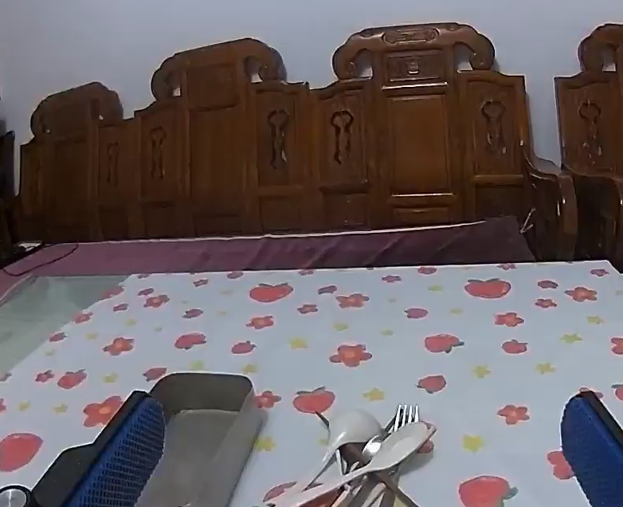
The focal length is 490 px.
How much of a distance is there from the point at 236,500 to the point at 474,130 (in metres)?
1.324

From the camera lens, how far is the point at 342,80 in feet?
5.075

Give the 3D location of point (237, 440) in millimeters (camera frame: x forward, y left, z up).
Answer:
(460, 77, -184)

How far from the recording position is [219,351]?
0.710m

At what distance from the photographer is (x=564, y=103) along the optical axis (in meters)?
1.354

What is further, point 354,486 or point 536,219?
point 536,219

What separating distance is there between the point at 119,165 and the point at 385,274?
1.339 meters

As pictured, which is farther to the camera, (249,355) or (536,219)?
(536,219)

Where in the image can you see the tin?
(198, 453)

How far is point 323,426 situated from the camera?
519 millimetres

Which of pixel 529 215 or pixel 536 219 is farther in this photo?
pixel 529 215

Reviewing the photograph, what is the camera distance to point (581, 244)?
1.043m

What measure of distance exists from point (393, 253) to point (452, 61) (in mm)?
658

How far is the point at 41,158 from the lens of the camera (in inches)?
76.07

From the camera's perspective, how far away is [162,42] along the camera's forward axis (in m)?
1.694

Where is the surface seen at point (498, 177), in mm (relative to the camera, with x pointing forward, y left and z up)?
(1430, -574, 239)

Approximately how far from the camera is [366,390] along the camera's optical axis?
57.5 centimetres

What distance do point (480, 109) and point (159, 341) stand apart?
1180 mm
